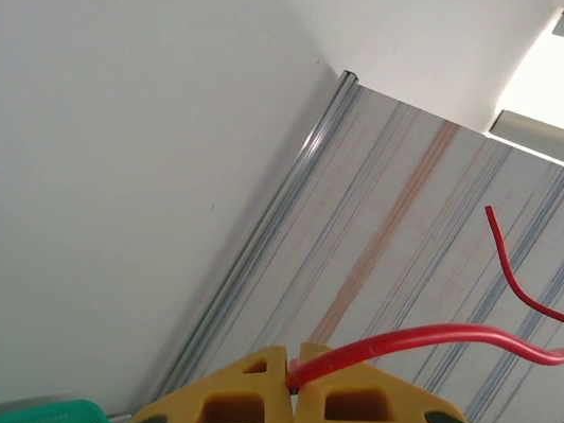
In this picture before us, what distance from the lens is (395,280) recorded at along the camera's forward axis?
0.805m

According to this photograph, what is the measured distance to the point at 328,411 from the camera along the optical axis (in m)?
0.070

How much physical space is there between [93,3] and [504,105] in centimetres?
225.6

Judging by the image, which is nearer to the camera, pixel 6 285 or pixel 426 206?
pixel 6 285

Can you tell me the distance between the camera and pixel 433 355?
2.435 feet

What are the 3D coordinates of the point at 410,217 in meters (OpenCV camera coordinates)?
(0.256, 0.013, 0.818)

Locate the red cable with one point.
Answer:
[452,335]

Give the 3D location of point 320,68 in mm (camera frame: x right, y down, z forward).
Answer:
(90, -333, 962)

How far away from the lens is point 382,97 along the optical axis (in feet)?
2.964

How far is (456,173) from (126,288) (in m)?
0.693

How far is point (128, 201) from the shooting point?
2.439 feet

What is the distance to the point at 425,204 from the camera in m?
0.810

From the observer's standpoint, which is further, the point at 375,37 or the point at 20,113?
the point at 375,37

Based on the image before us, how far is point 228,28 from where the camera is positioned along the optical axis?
726 millimetres

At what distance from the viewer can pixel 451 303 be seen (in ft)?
2.454

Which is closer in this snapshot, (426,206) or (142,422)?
(142,422)

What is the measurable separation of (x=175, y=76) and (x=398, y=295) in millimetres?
569

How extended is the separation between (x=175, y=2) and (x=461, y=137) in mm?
572
